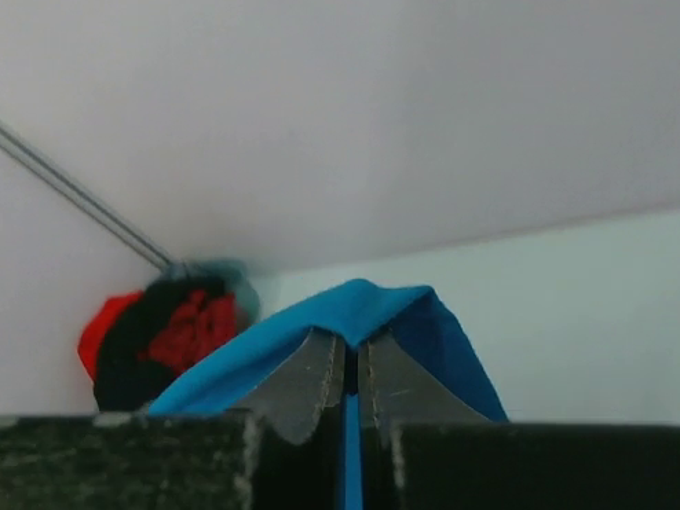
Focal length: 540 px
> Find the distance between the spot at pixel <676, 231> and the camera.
0.546 metres
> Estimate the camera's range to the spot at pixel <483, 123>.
0.544 metres
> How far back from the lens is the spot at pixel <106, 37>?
0.620 metres
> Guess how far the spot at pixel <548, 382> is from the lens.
0.602 metres
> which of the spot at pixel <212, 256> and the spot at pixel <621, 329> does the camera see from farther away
The spot at pixel <212, 256>
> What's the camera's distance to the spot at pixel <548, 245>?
0.635 metres
